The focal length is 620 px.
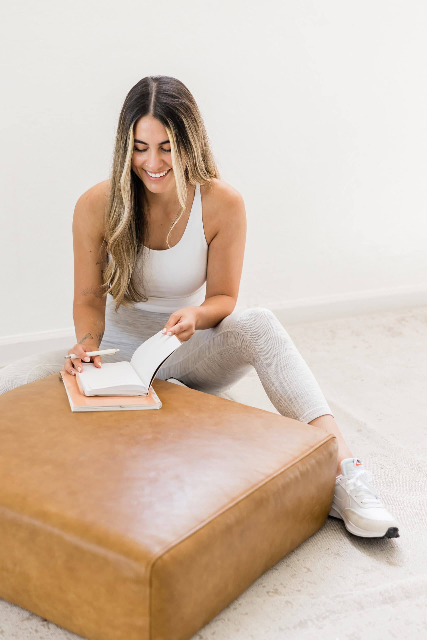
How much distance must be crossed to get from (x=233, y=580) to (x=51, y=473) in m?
0.37

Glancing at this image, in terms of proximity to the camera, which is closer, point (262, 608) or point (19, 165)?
point (262, 608)

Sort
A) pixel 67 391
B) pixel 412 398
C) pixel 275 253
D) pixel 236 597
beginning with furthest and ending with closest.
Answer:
pixel 275 253 > pixel 412 398 > pixel 67 391 > pixel 236 597

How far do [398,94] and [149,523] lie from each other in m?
2.45

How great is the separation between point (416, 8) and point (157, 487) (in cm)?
254

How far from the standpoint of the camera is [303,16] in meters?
2.47

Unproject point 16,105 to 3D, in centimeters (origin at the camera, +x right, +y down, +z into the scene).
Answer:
(-67, -73, 209)

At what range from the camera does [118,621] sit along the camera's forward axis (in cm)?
94

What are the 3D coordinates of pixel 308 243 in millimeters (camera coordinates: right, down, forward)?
(435, -352, 2822)

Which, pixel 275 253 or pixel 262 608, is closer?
pixel 262 608

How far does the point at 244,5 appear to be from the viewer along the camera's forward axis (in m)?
2.35

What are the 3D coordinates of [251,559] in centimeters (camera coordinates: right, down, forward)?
(7, 43, 110)

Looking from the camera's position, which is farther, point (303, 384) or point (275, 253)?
point (275, 253)

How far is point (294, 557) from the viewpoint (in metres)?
1.26

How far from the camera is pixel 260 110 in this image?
8.24 ft

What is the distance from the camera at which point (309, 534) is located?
4.28 feet

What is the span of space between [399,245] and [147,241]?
69.1 inches

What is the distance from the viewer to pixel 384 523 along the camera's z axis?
4.14 ft

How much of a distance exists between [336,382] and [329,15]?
1514 mm

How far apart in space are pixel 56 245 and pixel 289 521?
1491mm

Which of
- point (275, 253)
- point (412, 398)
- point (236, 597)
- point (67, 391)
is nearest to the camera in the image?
point (236, 597)

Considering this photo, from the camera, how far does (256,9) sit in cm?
238

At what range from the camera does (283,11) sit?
7.98 feet
